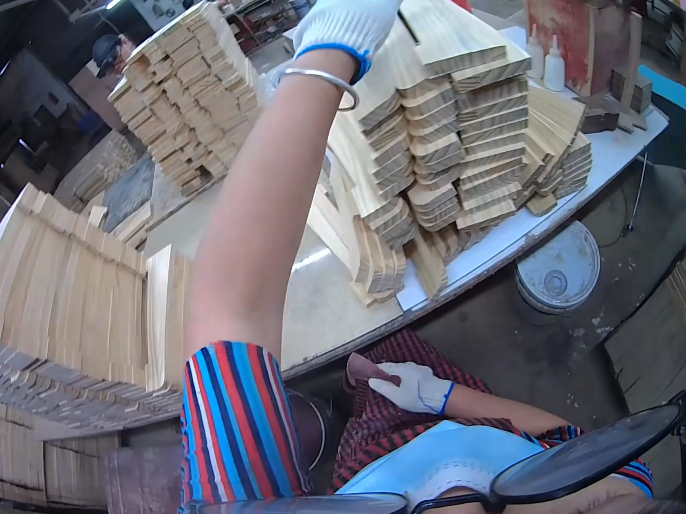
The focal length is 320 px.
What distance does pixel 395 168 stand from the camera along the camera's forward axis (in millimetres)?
333

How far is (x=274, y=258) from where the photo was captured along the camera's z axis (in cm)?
20.9

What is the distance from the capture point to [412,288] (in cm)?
51.1

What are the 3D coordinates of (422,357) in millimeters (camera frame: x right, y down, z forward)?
(151, 188, 556)

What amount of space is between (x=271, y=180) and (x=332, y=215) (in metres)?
0.409

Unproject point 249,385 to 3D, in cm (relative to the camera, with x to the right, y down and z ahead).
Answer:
(-5.3, 7.7, 17.0)

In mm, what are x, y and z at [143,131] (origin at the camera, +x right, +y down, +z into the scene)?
(-534, -339, 677)

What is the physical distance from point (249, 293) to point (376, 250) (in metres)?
0.298

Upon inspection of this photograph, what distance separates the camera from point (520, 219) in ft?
1.600

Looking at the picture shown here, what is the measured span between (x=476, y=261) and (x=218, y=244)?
42.7 centimetres

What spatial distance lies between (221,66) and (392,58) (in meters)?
0.574

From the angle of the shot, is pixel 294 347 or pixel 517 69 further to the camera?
pixel 294 347

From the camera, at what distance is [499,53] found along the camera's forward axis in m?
0.205

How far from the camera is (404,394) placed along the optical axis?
43.3 centimetres

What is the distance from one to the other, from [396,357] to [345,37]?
53.4cm

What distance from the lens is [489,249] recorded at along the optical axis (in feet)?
1.617

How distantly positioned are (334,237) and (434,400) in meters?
0.331

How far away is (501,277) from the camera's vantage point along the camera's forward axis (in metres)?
1.109

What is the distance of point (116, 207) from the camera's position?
107.9 cm
